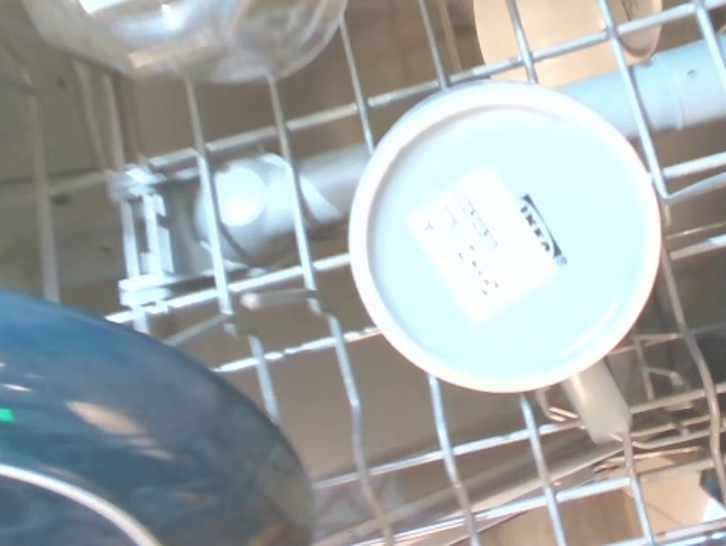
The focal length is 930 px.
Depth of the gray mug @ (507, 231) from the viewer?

0.231 metres

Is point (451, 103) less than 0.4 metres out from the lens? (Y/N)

Y

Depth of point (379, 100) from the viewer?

0.359 metres

